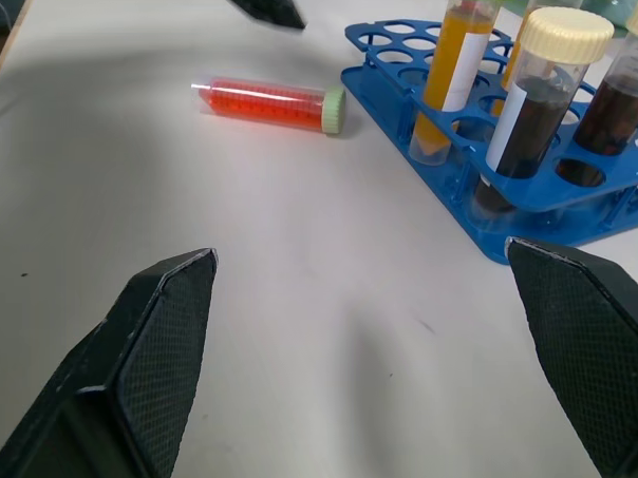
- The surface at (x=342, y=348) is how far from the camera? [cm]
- 19cm.
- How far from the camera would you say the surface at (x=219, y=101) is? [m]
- 0.30m.
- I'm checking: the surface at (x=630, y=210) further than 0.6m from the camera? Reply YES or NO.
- NO.
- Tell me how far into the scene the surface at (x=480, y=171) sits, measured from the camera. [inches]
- 9in.
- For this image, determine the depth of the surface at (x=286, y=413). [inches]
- 7in.
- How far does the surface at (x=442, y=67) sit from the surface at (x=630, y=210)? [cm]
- 15cm.
